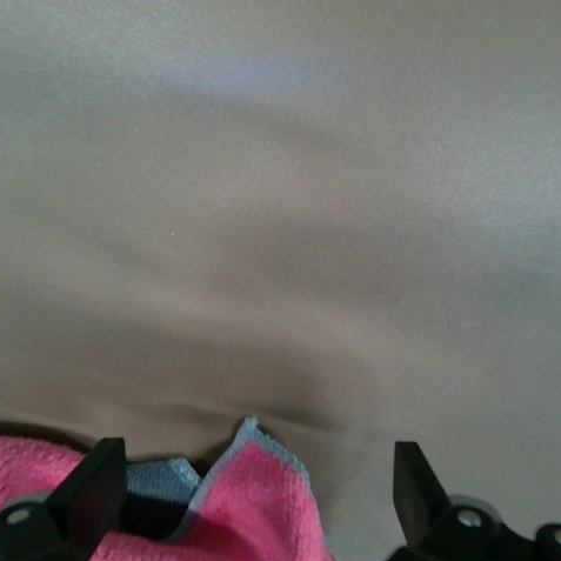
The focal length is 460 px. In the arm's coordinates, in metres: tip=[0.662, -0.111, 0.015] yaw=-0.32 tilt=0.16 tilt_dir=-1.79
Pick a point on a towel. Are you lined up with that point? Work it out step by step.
Towel: at (248, 514)
Where the gripper would land: (266, 418)
Error right in the picture ≈ -0.007 m
Error up in the picture ≈ -0.027 m
Picture right, in the arm's axes = (cos(yaw), sin(yaw)) = (cos(-0.32), sin(-0.32)) = (0.949, -0.315)
Picture up, in the arm's axes = (-sin(yaw), cos(yaw)) = (0.315, 0.949)
Move = error right × picture right + error up × picture up = -0.007 × (0.949, -0.315) + (-0.027) × (0.315, 0.949) = (-0.015, -0.023) m
Goal = tip + move = (0.662, -0.111) + (-0.015, -0.023) = (0.647, -0.134) m
Distance to move = √((-0.015)² + (-0.023)²) = 0.027 m
Lined up (within 0.02 m)? 0.027 ≥ 0.02, so no
